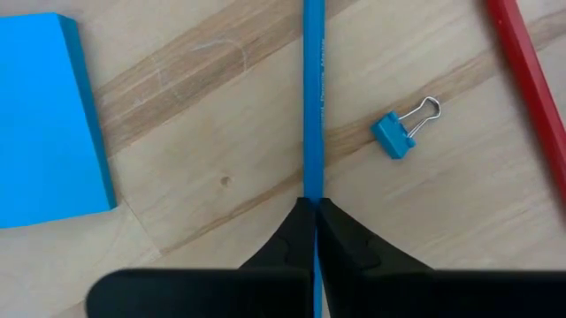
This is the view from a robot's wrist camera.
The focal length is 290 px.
Could you work out the distance between the surface at x=317, y=76 and the surface at x=39, y=241?
~13.8 centimeters
So which is further, the surface at x=317, y=76 or the surface at x=39, y=241?
the surface at x=39, y=241
What's the distance to the surface at x=507, y=40 from the camera position?
~9.5 centimeters
Which is the far one, the surface at x=318, y=189 or the surface at x=7, y=270?
the surface at x=7, y=270
is the surface at x=401, y=175 further away than 5.5 centimeters from cam
Write 1 for yes and 0 for no.
1
